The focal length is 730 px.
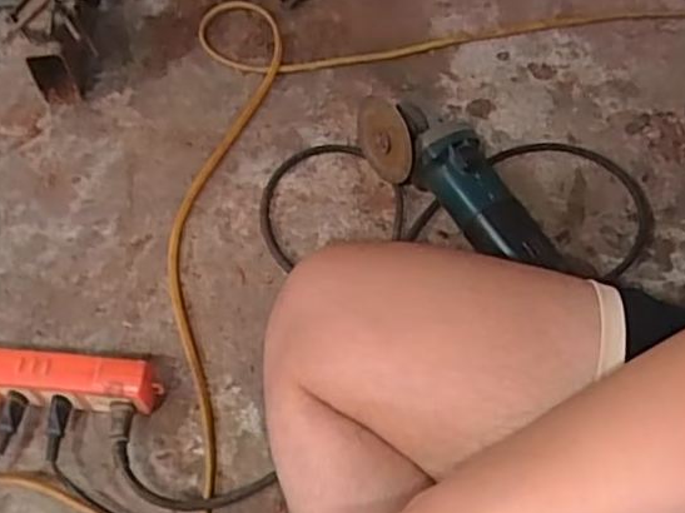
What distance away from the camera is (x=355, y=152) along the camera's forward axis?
0.812 meters

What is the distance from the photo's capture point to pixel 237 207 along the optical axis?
0.782 metres

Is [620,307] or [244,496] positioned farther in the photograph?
[244,496]

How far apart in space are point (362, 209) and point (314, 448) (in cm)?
32.6

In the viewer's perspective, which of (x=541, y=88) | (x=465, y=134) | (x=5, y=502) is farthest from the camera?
(x=541, y=88)

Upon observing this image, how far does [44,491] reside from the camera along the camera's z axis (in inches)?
25.18

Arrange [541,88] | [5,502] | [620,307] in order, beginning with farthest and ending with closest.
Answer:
[541,88] > [5,502] > [620,307]

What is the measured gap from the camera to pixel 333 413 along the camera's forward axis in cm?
51.9

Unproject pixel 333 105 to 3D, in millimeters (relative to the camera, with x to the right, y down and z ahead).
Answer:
(-10, -174, 832)

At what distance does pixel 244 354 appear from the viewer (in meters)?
0.714

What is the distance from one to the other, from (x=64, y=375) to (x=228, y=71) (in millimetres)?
394

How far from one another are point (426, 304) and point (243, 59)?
46.5 cm

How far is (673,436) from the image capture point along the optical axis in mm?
401

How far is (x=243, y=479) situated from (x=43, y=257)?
30.4 centimetres

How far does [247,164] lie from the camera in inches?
31.52

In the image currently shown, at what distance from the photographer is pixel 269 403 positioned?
552 mm

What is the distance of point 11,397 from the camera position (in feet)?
2.116

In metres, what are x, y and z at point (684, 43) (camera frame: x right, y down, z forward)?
(0.408, -0.255, 0.859)

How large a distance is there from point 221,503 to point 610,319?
0.362m

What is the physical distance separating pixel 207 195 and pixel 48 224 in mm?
165

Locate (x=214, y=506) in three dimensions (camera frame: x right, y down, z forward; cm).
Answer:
(-10.9, 21.2, 64.2)

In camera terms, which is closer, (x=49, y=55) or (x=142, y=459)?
(x=142, y=459)
